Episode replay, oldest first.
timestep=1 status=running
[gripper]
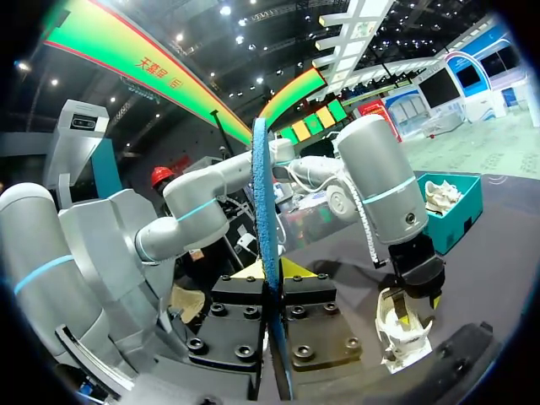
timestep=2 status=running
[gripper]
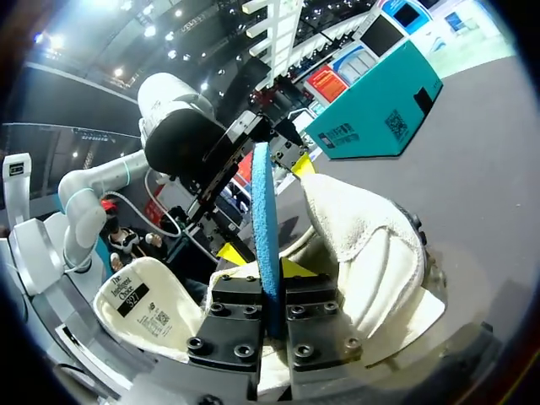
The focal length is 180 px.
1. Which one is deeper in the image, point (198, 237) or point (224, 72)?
point (224, 72)
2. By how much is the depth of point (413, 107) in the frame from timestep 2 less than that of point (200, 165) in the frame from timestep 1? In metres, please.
5.04 meters
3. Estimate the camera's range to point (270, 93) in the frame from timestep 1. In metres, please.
7.16 meters
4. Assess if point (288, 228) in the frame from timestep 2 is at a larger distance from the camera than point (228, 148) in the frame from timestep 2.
yep
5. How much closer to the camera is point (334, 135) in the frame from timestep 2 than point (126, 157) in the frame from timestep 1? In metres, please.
5.54 meters
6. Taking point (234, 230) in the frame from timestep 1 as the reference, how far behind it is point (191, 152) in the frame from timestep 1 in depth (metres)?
4.53 meters
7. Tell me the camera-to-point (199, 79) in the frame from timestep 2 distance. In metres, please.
4.70 meters
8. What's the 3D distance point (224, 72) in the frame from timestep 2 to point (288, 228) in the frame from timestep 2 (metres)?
6.64 meters
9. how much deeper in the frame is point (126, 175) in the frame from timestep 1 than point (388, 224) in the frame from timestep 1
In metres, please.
5.84 meters
